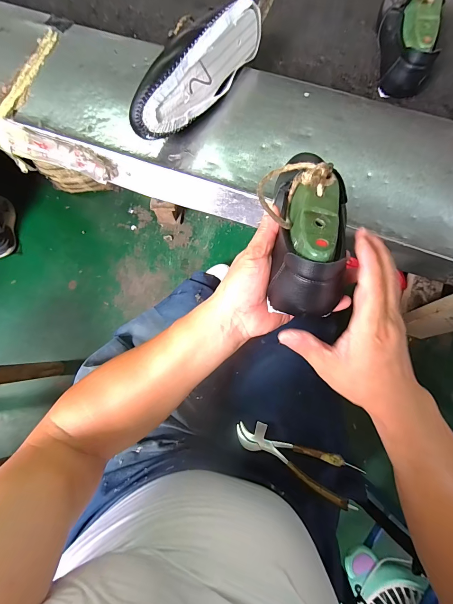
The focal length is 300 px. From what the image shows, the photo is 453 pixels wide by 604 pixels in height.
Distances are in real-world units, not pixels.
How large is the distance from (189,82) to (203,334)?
0.344m

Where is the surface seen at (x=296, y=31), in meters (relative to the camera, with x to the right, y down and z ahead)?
(0.130, -0.501, 0.553)

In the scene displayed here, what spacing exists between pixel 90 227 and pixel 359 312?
3.933 ft

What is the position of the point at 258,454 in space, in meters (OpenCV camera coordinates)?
(0.049, 0.239, 0.467)

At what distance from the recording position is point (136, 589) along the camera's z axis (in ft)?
0.730

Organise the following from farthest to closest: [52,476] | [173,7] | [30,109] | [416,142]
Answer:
[173,7], [30,109], [416,142], [52,476]

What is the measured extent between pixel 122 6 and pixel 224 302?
69.6 centimetres

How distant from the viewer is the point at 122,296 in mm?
1127

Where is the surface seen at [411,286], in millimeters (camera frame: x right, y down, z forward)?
(620, -52, 1002)

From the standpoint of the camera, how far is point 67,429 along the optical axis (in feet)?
0.947

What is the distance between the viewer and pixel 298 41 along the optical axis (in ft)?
1.794

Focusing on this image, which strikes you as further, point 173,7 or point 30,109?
point 173,7

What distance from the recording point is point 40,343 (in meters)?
1.136

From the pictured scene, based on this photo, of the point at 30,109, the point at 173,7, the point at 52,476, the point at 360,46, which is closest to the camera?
the point at 52,476

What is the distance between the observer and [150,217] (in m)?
1.210

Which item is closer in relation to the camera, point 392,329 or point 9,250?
point 392,329

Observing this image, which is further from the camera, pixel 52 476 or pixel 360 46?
pixel 360 46

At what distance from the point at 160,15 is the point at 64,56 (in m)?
0.222

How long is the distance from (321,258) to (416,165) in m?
0.314

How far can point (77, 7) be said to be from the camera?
23.64 inches

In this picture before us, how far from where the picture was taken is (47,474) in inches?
9.69

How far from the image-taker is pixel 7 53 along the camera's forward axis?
1.789ft

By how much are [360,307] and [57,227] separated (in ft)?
4.187
